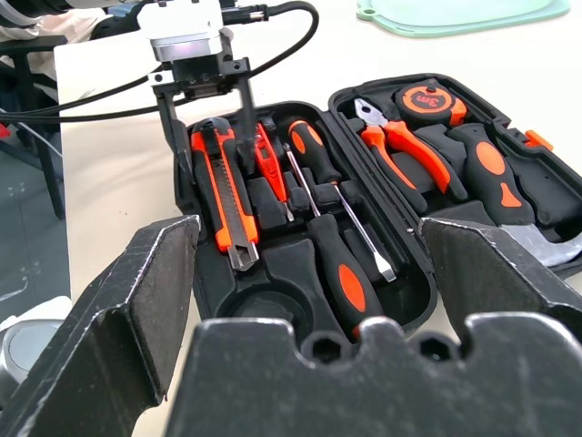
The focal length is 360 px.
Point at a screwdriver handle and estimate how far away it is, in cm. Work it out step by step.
Location: (487, 170)
Edges: (470, 188), (510, 167)
Apparent size = √((510 - 470)² + (188 - 167)²) = 45 px
True size ≈ 3.6 cm
Depth = focal length · true size / apparent size = 360 · 3.6 / 45 = 28.8 cm
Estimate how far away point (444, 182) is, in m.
0.278
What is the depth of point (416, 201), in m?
0.262
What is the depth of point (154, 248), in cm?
7.0
